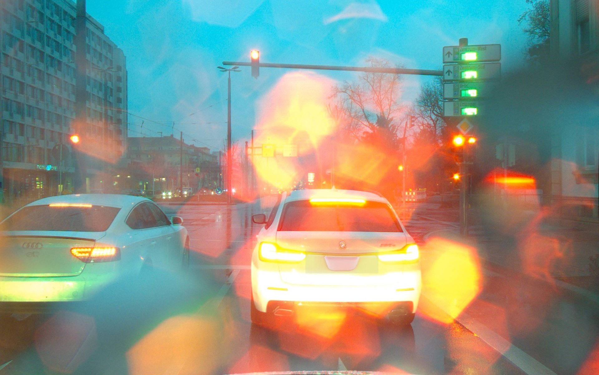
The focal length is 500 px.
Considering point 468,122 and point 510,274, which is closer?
point 510,274

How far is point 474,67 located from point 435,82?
1283mm

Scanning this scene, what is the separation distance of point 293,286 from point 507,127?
43.9 ft

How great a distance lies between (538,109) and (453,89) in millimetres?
2637

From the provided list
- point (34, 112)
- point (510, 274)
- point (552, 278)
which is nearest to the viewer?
point (552, 278)

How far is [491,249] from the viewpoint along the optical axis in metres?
12.2

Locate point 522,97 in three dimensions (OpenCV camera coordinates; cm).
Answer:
(689, -260, 1589)

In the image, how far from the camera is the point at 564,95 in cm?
1791

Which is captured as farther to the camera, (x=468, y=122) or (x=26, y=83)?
(x=26, y=83)

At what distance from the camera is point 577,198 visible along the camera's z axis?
56.3 ft

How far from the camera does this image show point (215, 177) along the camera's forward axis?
146 feet

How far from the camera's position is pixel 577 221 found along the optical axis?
56.1ft

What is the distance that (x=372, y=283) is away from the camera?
4.83 meters

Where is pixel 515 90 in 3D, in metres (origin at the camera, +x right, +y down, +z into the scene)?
(6.66, -2.81, 15.90)

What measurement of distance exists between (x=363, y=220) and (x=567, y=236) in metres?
12.5

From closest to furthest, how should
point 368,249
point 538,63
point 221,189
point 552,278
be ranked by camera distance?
point 368,249 < point 552,278 < point 538,63 < point 221,189

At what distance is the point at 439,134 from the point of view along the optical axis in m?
16.5

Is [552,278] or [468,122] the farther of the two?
[468,122]

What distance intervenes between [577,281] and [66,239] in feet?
24.8

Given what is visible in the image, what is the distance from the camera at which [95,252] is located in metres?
5.07

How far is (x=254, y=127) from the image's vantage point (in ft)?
226

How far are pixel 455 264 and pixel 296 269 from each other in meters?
1.54

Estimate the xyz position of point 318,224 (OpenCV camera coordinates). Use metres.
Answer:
(0.14, 0.37, 4.86)
